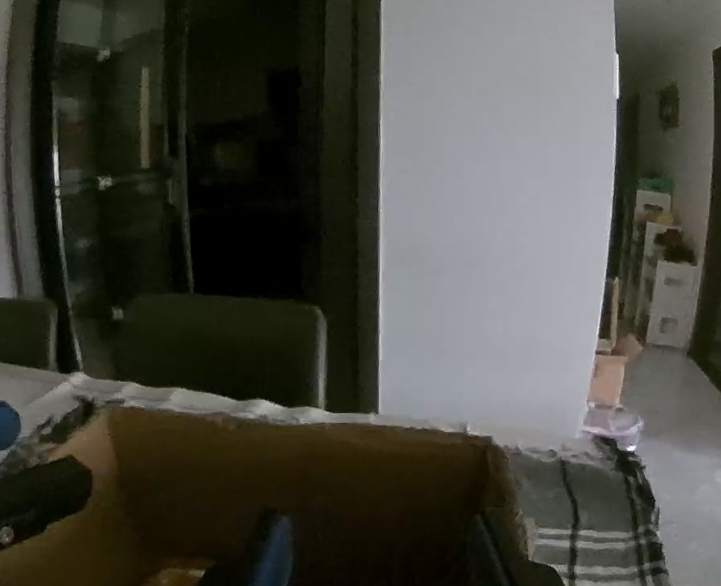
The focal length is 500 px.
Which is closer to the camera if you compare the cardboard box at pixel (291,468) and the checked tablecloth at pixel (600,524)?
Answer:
The cardboard box is closer to the camera.
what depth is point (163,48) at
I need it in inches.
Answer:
The depth is 58.5 inches.
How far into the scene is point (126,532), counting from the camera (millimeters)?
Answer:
Estimated at 272 millimeters.
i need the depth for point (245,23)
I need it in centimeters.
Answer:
About 144.1 centimeters.
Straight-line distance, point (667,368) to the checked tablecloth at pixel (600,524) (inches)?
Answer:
Somewhere around 108.8 inches.
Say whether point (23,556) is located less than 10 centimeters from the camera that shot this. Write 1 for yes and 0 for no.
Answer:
0
